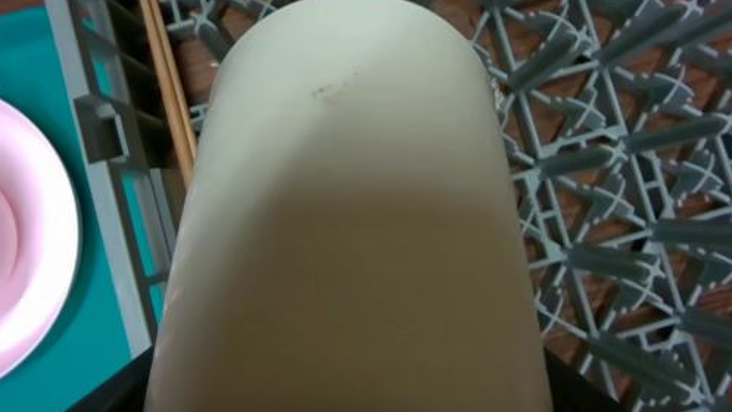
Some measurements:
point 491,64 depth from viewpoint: 28.2 cm
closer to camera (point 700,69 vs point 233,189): Point 233,189
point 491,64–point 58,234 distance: 27.3 cm
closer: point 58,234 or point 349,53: Point 349,53
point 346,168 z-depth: 7.0 cm
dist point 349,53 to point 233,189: 3.1 cm
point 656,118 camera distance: 28.4 cm
